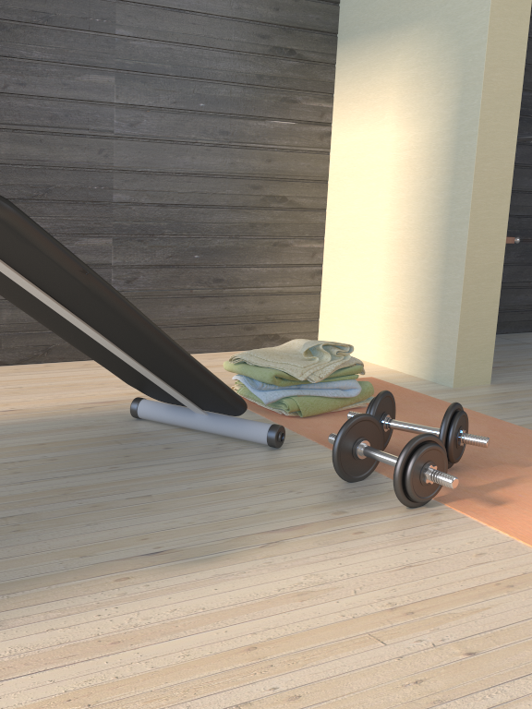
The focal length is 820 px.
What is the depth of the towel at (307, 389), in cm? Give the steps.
Endpoints: (233, 378), (359, 384)
Real size ≈ 43.0 cm
Size in the image = sqrt((359 - 233)^2 + (384 - 378)^2) = 126 px
Depth = focal length * real size / size in the image = 820 * 43.0 / 126 = 279.8 cm
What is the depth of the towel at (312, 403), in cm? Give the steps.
Endpoints: (236, 391), (373, 391)
Real size ≈ 46.9 cm
Size in the image = 373 - 236 = 137 px
Depth = focal length * real size / size in the image = 820 * 46.9 / 137 = 280.7 cm
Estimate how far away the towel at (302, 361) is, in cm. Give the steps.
Endpoints: (226, 368), (360, 361)
Real size ≈ 45.5 cm
Size in the image = sqrt((360 - 226)^2 + (368 - 361)^2) = 134 px
Depth = focal length * real size / size in the image = 820 * 45.5 / 134 = 278.4 cm
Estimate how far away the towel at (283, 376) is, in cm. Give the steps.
Endpoints: (225, 369), (364, 372)
Real size ≈ 47.4 cm
Size in the image = sqrt((364 - 225)^2 + (372 - 369)^2) = 139 px
Depth = focal length * real size / size in the image = 820 * 47.4 / 139 = 279.6 cm
